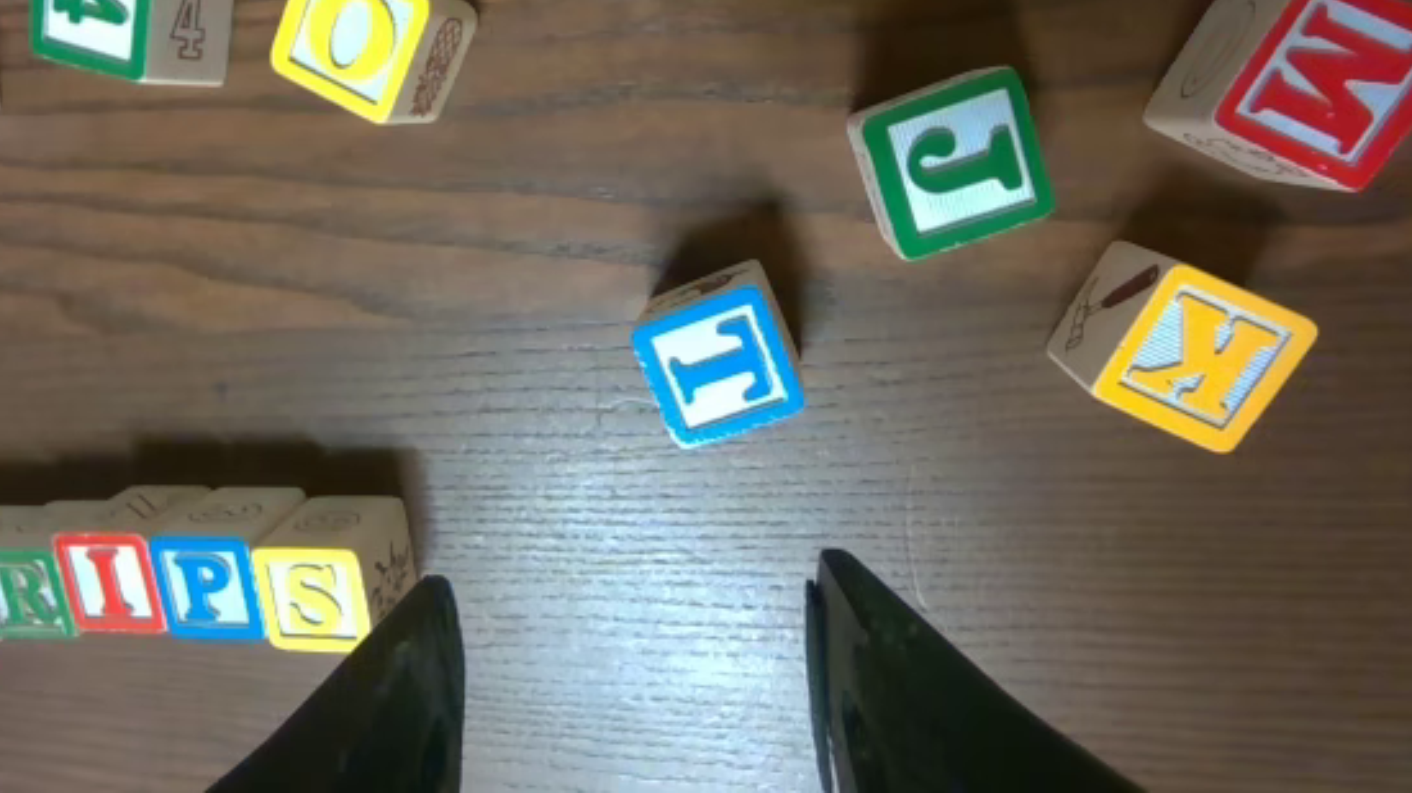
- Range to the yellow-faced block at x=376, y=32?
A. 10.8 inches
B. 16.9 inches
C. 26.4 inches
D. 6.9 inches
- D.
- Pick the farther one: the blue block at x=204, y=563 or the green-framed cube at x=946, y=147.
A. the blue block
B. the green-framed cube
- A.
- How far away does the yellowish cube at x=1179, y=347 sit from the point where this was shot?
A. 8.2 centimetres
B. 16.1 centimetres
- B.
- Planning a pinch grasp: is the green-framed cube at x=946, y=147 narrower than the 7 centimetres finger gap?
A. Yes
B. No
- A.
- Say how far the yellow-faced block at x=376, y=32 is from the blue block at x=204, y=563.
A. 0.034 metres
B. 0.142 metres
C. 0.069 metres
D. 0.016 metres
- B.
